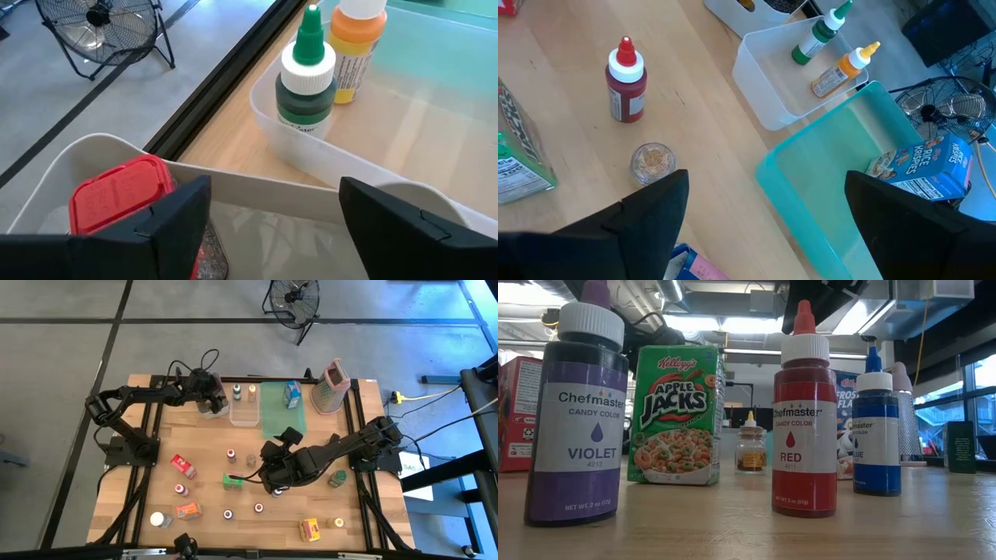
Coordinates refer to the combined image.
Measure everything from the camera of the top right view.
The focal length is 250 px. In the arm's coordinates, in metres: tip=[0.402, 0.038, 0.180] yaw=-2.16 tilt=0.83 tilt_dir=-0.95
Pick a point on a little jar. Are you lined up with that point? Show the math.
Little jar: pixel (653, 162)
Where the gripper would land, going straight down: (691, 219)
Offset right in the picture: about -0.048 m
Offset up in the picture: about 0.043 m
Picture right, in the arm's axes = (cos(yaw), sin(yaw)) = (cos(-2.16), sin(-2.16)) = (-0.556, -0.831)
Picture up, in the arm's axes = (-sin(yaw), cos(yaw)) = (0.831, -0.556)
Move = offset right * picture right + offset up * picture up = -0.048 * (-0.556, -0.831) + 0.043 * (0.831, -0.556) = (0.062, 0.016) m
Goal = tip + move = (0.402, 0.038) + (0.062, 0.016) = (0.464, 0.054) m
Length of the move = sqrt(0.062^2 + 0.016^2) = 0.064 m
Lined up (within 0.02 m)? 0.064 >= 0.02, so no
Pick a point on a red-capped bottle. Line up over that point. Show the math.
Red-capped bottle: pixel (626, 82)
Where the gripper would land, going straight down: (691, 219)
Offset right in the picture: about -0.081 m
Offset up in the picture: about 0.103 m
Picture right, in the arm's axes = (cos(yaw), sin(yaw)) = (cos(-2.16), sin(-2.16)) = (-0.556, -0.831)
Picture up, in the arm's axes = (-sin(yaw), cos(yaw)) = (0.831, -0.556)
Move = offset right * picture right + offset up * picture up = -0.081 * (-0.556, -0.831) + 0.103 * (0.831, -0.556) = (0.131, 0.010) m
Goal = tip + move = (0.402, 0.038) + (0.131, 0.010) = (0.533, 0.048) m
Length of the move = sqrt(0.131^2 + 0.010^2) = 0.131 m
Lined up already (within 0.02 m)? 0.131 >= 0.02, so no
